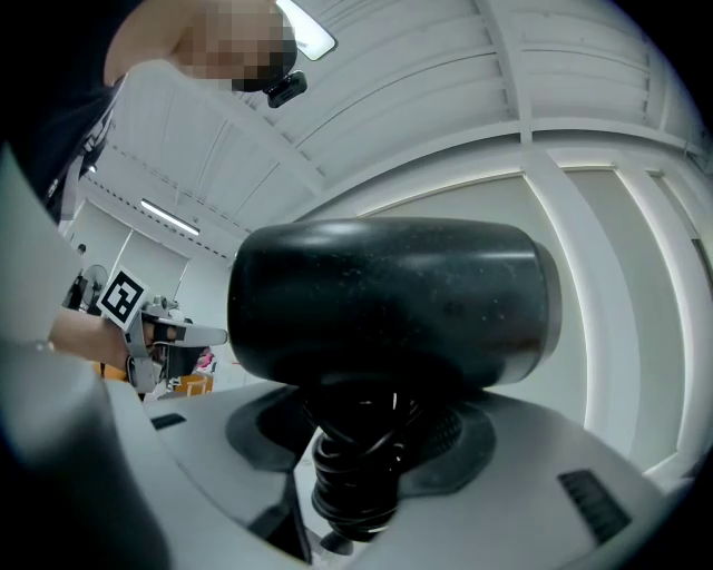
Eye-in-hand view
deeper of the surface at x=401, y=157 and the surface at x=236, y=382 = the surface at x=236, y=382
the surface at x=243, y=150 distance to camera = 1.29m
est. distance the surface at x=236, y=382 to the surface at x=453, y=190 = 2.94m
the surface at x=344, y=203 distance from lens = 1.72m
